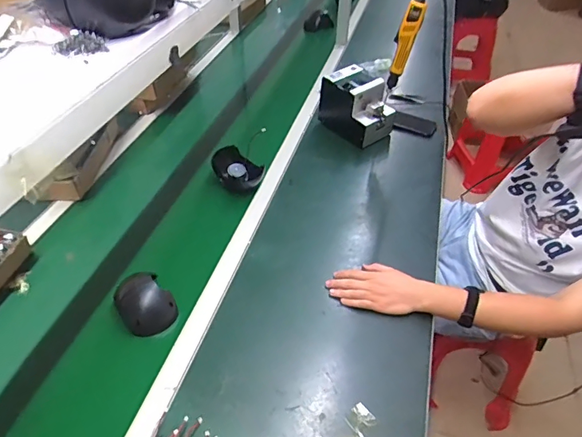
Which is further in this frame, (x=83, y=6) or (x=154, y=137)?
(x=154, y=137)

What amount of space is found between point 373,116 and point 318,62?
2.842ft

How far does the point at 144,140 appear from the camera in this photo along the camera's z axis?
4.361 ft

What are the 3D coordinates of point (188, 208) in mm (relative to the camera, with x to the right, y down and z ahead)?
(-242, -24, 1046)

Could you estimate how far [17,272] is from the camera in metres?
0.891

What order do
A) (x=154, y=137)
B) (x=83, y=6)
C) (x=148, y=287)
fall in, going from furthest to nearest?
(x=154, y=137)
(x=148, y=287)
(x=83, y=6)

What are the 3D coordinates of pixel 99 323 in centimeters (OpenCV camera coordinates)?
(-35.4, 19.3, 81.7)

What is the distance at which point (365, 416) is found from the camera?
695 mm

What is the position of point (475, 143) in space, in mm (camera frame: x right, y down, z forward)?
(939, -381, 2252)

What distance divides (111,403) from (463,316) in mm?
655

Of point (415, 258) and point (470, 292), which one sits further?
point (415, 258)

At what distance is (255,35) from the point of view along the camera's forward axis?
2.243 meters

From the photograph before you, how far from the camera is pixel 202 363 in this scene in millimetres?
755

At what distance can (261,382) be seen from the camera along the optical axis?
0.742 m

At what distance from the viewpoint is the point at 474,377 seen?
1452mm

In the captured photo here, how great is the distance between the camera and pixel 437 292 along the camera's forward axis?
832 millimetres

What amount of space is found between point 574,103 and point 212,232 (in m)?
0.729

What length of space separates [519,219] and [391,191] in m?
0.310

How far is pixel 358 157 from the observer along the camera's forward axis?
123.0 cm

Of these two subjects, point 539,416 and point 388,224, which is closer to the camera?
point 388,224

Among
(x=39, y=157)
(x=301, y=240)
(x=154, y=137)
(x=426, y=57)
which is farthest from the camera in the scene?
(x=426, y=57)

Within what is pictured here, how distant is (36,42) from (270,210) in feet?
2.038

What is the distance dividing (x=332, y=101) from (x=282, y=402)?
32.82 inches
